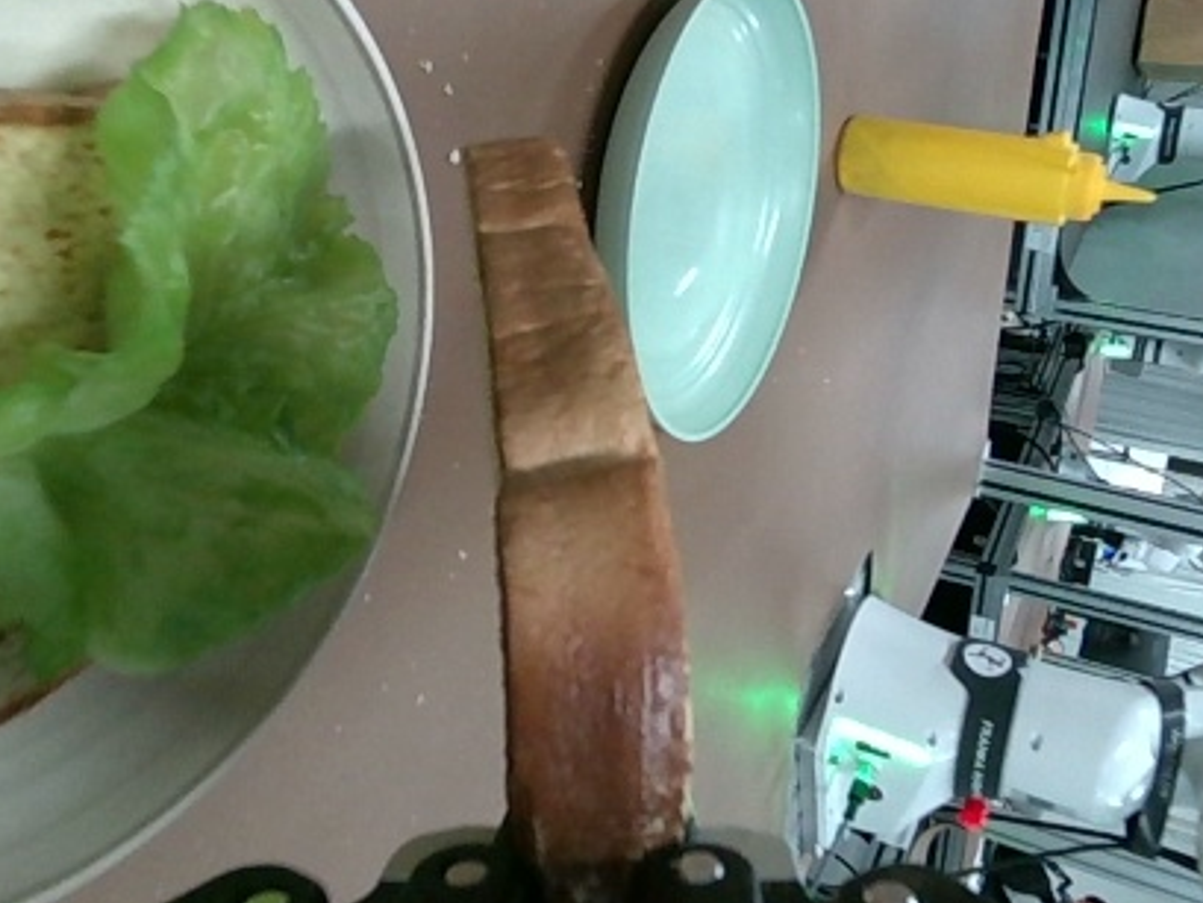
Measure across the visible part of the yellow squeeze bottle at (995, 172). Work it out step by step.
True size ≈ 4.8 cm
Edge pixels: (991, 215), (999, 133)
Size in pixels = √((999 - 991)² + (215 - 133)²) = 82 px
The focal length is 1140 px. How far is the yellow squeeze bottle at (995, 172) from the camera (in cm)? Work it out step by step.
Depth = focal length · true size / size in pixels = 1140 · 4.8 / 82 = 66.7 cm
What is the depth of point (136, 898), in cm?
28.0
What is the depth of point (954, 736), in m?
0.886
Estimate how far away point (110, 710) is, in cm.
24.5
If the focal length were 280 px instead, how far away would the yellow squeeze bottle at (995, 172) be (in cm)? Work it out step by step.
Depth = focal length · true size / size in pixels = 280 · 4.8 / 82 = 16.4 cm
